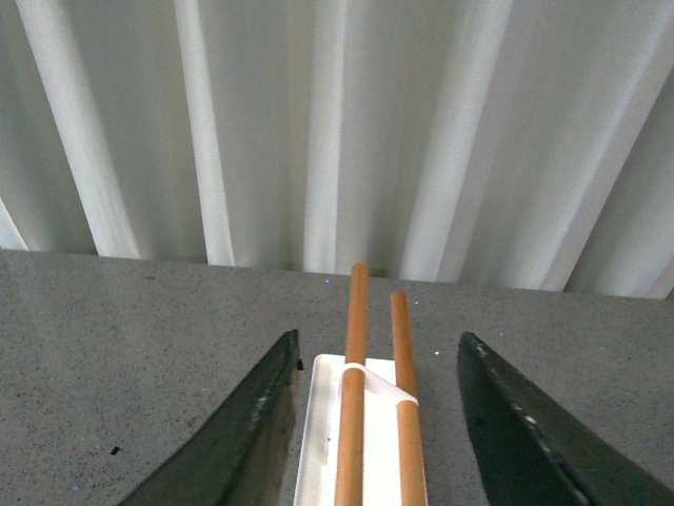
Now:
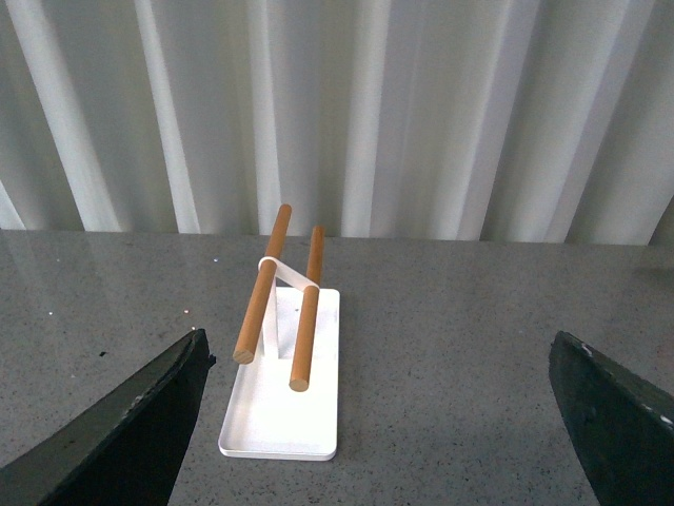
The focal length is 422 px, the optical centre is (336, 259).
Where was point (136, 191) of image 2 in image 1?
[160, 213]
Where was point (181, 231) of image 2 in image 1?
[212, 263]
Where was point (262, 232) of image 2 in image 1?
[308, 268]
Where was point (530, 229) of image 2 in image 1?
[629, 282]
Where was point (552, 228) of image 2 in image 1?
[659, 282]
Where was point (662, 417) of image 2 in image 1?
on the gripper
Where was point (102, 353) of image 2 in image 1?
[115, 450]
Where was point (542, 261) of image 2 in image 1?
[649, 326]
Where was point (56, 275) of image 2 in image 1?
[61, 320]
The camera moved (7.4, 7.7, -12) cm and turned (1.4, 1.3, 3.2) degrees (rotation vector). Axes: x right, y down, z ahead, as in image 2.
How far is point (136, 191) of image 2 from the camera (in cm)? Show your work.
Same point in image 1: (160, 213)
Lens distortion: small
Corrected for the turn = (160, 213) rotated by (-1.4, -1.3, -3.2) degrees = (147, 233)
Parallax in y = 233 - 191 = 42 px
Pixels from centre = 233 - 259 = -26 px
Depth = (focal length * move down - pixels from centre * move ahead) / parallax = (422 * 7.7 - (-26) * (-12)) / 42 = (3249.4 - 312) / 42 = 2937.4 / 42 = 69.9 cm
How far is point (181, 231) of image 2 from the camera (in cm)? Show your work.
Same point in image 1: (212, 263)
Lens distortion: small
Corrected for the turn = (212, 263) rotated by (-1.4, -1.3, -3.2) degrees = (202, 281)
Parallax in y = 281 - 231 = 50 px
Pixels from centre = 281 - 259 = 22 px
Depth = (focal length * move down - pixels from centre * move ahead) / parallax = (422 * 7.7 - 22 * (-12)) / 50 = (3249.4 - (-264)) / 50 = 3513.4 / 50 = 70.3 cm
